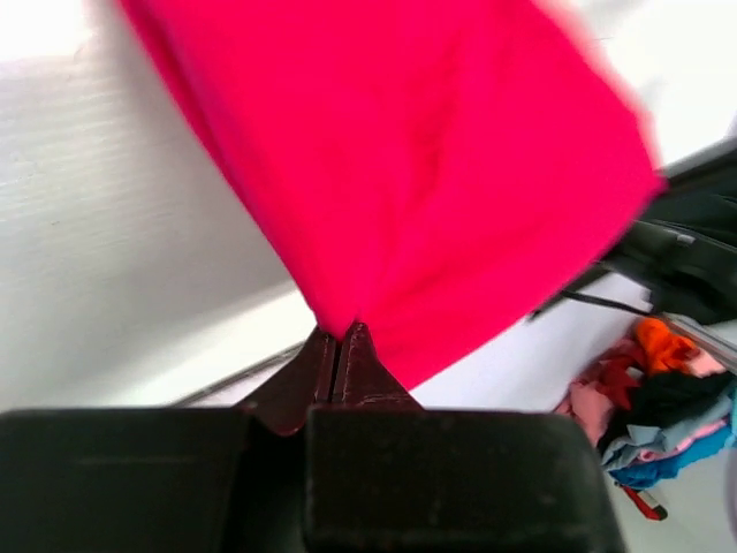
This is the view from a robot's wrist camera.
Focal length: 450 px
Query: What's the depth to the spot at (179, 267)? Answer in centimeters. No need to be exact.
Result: Roughly 24cm
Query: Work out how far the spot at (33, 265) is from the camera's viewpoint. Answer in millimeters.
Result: Roughly 199mm
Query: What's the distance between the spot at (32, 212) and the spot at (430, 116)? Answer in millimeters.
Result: Roughly 194mm
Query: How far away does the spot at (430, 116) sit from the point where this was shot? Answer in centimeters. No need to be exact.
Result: Roughly 24cm
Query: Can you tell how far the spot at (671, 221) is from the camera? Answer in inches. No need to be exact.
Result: Roughly 10in
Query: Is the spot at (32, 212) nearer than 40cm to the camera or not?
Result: Yes
